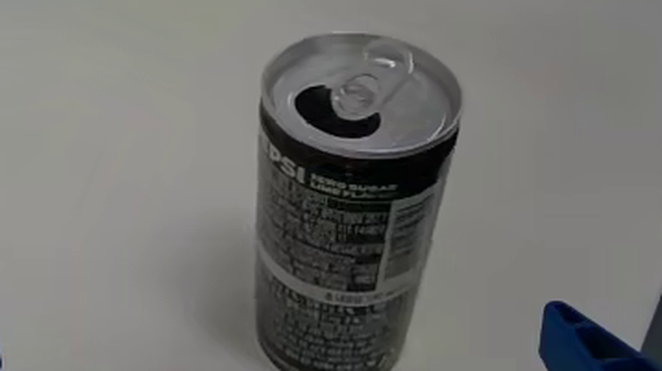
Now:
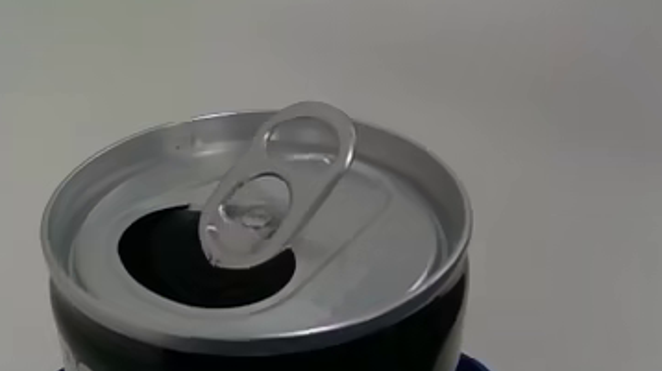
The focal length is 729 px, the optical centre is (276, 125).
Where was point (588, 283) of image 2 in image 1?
[525, 166]
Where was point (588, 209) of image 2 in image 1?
[533, 121]
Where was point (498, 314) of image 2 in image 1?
[459, 182]
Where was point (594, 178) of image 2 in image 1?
[541, 100]
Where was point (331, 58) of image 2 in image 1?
[350, 5]
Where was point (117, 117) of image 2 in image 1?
[185, 40]
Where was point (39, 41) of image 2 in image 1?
out of view
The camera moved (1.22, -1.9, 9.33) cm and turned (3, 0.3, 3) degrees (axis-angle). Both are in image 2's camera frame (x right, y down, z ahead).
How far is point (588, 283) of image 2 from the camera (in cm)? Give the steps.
Same point in image 1: (525, 166)
Lens distortion: small
Corrected for the turn = (525, 166) rotated by (-3, -0.3, -3) degrees = (525, 191)
Shift in y = 191 − 283 = -92 px
Pixels from centre = 191 − 125 = 66 px
Depth = (focal length × move down − pixels from centre × move ahead) / shift = (729 × (-1.9) − 66 × 9.33) / (-92) = (-1385.1 − 615.78) / (-92) = -2000.88 / (-92) = 21.7 cm
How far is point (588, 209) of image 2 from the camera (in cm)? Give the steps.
Same point in image 1: (533, 121)
Lens distortion: small
Corrected for the turn = (533, 121) rotated by (-3, -0.3, -3) degrees = (529, 146)
Shift in y = 146 − 209 = -63 px
Pixels from centre = 146 − 125 = 21 px
Depth = (focal length × move down − pixels from centre × move ahead) / shift = (729 × (-1.9) − 21 × 9.33) / (-63) = (-1385.1 − 195.93) / (-63) = -1581.03 / (-63) = 25.1 cm
